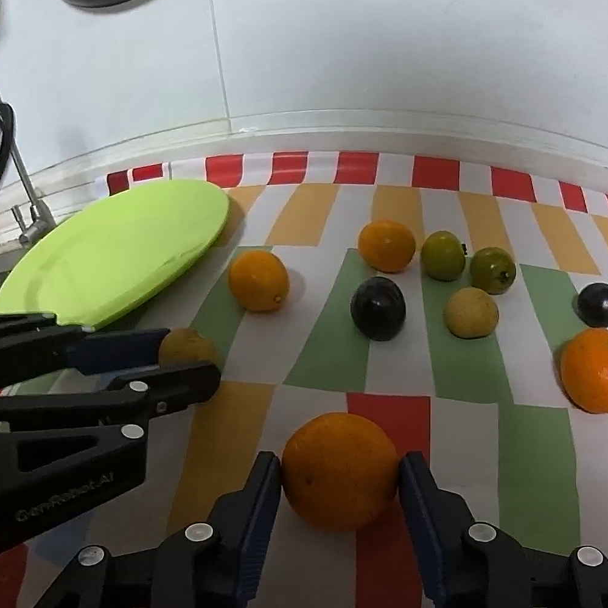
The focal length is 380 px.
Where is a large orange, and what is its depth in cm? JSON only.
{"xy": [339, 473], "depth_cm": 10.8}
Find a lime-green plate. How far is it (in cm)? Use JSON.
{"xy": [119, 251], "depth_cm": 25.9}
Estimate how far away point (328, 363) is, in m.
0.180
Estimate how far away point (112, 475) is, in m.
0.082
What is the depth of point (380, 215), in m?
0.273
